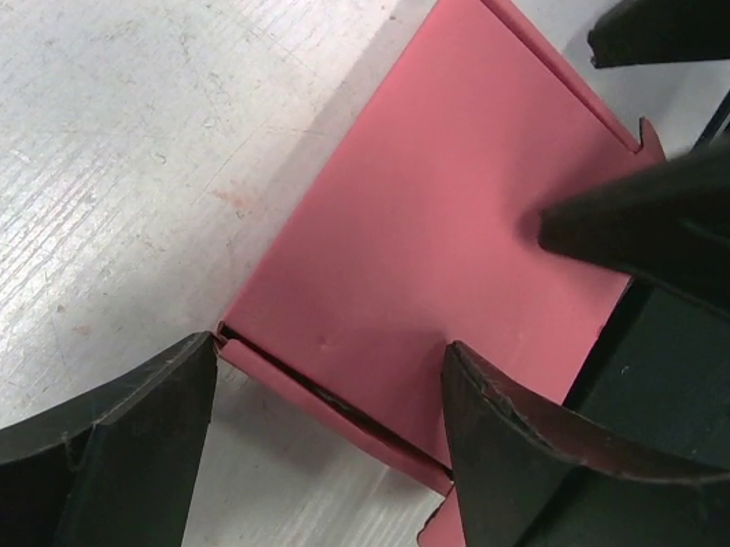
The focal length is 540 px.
[request] Distance from the point at column 76, row 147 to the point at column 331, row 403 (centimeters)? Roughly is fine. Spell it out.
[reply] Ten centimetres
[request] If I'm looking through this camera, how far away is the point at column 331, row 403 (centimeters)? Roughly is fine. Spell it out.
[reply] Fifteen centimetres
[request] Need depth of the point at column 76, row 147 from the camera. [centimeters] Roughly is fine. Spell it out.
[reply] Fourteen centimetres
[request] distance the point at column 303, row 210 and the point at column 286, row 384
[centimeters] Roughly is fine. Spell it out.
[reply] Five centimetres
[request] What's the straight distance from the point at column 59, row 135 over to the point at column 147, row 307 (centimeters)? Roughly is fine. Spell it out.
[reply] Five centimetres
